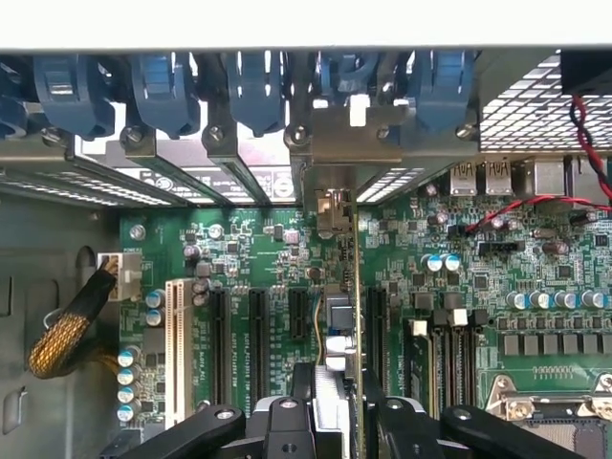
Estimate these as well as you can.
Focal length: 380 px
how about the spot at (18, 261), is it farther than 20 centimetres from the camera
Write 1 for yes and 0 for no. 0
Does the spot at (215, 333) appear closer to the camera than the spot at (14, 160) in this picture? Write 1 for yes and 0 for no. 0
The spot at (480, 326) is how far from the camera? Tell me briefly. Looks like 18.5 centimetres.
